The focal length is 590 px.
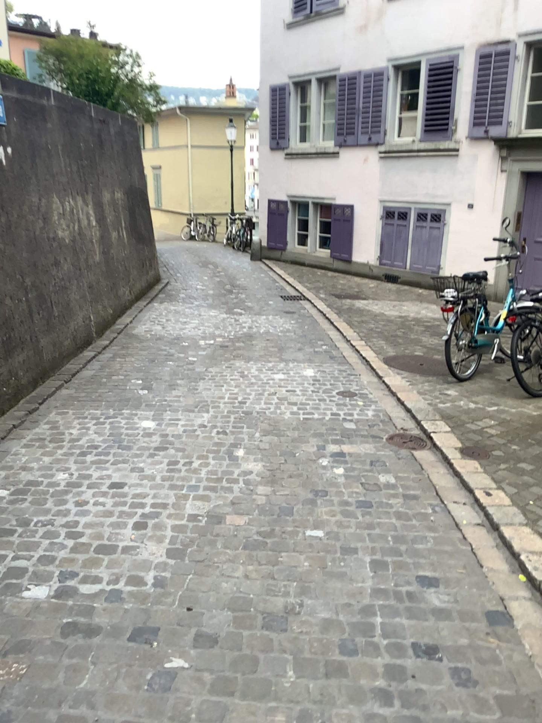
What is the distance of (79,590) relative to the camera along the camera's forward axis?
2.32 metres

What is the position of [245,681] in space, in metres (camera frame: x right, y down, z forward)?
(-0.08, 1.06, 1.92)

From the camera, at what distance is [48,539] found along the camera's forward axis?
2.66m

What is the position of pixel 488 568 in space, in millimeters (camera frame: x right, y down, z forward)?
(970, 950, 2633)

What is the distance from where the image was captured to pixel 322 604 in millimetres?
2322

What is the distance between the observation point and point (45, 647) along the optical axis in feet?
6.65

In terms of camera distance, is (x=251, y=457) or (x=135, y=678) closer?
(x=135, y=678)

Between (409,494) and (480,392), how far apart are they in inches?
76.1

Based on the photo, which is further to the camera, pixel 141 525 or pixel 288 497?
pixel 288 497

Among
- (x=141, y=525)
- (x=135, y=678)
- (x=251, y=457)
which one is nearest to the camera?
(x=135, y=678)

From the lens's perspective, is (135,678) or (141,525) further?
(141,525)

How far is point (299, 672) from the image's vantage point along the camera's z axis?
77.6 inches

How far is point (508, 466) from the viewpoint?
3523 millimetres

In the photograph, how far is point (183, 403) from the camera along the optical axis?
441cm

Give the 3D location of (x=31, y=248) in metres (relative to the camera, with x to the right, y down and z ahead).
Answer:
(-1.91, -0.84, 4.75)

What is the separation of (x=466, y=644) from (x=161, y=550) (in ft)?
4.24

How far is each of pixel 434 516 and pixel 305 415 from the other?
1494mm

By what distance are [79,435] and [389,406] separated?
2.30 metres

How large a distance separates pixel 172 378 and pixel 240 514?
2151 mm

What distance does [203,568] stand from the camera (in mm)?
2516

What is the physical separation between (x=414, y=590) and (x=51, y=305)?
3.70 meters

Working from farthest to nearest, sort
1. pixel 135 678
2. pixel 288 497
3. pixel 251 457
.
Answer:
pixel 251 457, pixel 288 497, pixel 135 678

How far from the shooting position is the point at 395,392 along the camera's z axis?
4.89 m
